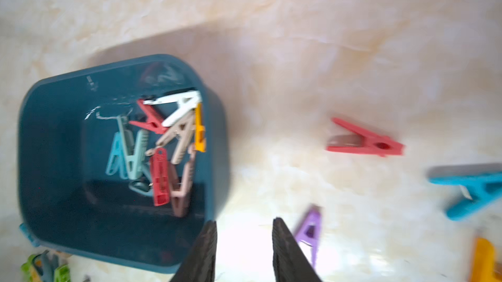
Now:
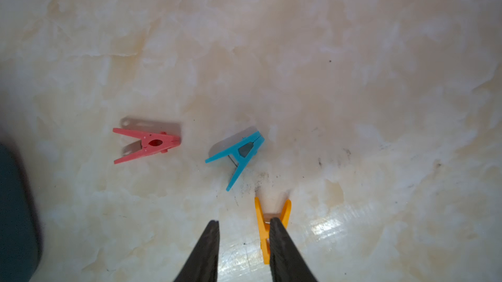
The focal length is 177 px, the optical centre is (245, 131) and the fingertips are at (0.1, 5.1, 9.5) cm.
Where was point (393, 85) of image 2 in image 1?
out of view
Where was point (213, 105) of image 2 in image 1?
[451, 125]
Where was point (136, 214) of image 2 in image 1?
[325, 200]
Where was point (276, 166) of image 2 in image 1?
out of view
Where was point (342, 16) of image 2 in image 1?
out of view
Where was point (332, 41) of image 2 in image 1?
out of view
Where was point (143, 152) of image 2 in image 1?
[364, 150]
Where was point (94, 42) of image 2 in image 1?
[325, 28]
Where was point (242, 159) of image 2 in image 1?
[487, 196]
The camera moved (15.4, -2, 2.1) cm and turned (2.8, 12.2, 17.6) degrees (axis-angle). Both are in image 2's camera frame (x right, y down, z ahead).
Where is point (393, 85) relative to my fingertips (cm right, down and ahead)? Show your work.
Same point in image 1: out of view, so can't triangulate
Estimated depth ≈ 14.3 cm
Right of the camera ≈ 12.0 cm
Down from the camera ≈ -3.4 cm
From the fingertips = (right, down, depth) - fingertips = (12.0, -3.4, 14.3) - (0.1, 5.1, 9.5) = (11.9, -8.5, 4.8) cm
Between the fingers? no
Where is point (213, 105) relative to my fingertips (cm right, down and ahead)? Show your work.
Same point in image 1: (451, 125)
Lens distortion: small
Corrected for the turn = (451, 125) rotated by (-2.8, -12.2, -17.6) degrees = (371, 88)
Parallax in x = 371 - 213 = 158 px
Pixels from centre = 371 - 245 = 126 px
Depth = (focal length * move right - pixels from centre * move ahead) / parallax = (177 * 15.4 - 126 * 2.1) / 158 = (2725.8 - 264.6) / 158 = 2461.2 / 158 = 15.6 cm
Right of the camera ≈ -2.8 cm
Down from the camera ≈ -2.1 cm
From the fingertips = (right, down, depth) - fingertips = (-2.8, -2.1, 15.6) - (0.1, 5.1, 9.5) = (-2.9, -7.2, 6.1) cm
Between the fingers? no
